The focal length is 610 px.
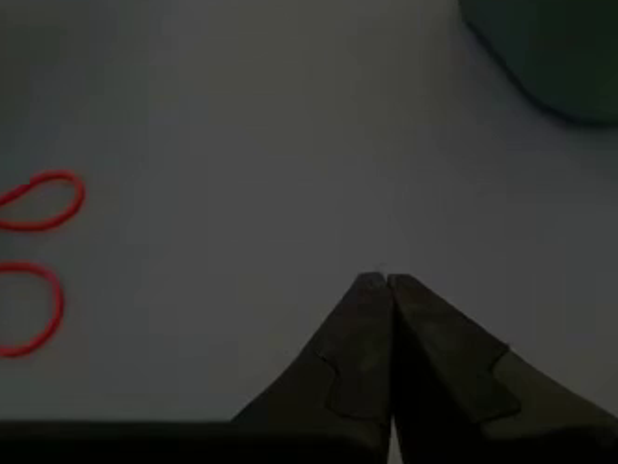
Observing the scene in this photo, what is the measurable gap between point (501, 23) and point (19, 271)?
0.712ft

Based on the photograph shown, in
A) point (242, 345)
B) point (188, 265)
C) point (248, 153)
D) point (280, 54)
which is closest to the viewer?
point (242, 345)

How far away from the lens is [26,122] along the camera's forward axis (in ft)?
0.946

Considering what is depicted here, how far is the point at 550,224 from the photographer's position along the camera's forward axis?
22.0cm

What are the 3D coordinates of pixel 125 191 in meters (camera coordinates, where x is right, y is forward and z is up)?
(-0.077, 0.256, 0.017)

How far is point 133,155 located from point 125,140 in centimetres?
1.1

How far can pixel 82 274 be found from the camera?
0.773ft

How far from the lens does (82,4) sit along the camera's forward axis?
13.31 inches

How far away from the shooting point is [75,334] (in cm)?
22.1

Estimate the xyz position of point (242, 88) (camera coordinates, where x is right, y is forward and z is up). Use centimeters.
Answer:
(-3.1, 28.2, 6.7)

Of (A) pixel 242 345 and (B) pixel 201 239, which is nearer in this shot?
(A) pixel 242 345

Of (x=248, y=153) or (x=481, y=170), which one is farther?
(x=248, y=153)

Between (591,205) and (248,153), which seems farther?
(248,153)

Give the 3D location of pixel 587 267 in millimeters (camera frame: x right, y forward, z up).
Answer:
(97, 208, -12)

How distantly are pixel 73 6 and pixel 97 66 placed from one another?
0.060 m

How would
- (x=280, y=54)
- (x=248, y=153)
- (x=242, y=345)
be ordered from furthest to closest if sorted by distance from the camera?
(x=280, y=54) → (x=248, y=153) → (x=242, y=345)

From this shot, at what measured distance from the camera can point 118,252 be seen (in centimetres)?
23.9

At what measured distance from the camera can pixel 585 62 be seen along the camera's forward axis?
210mm

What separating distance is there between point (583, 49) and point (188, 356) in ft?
0.570

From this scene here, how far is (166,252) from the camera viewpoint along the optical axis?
23.6cm

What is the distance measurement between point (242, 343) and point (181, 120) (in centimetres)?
11.6

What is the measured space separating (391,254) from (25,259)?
144 millimetres

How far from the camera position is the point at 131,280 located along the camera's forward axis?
0.757ft
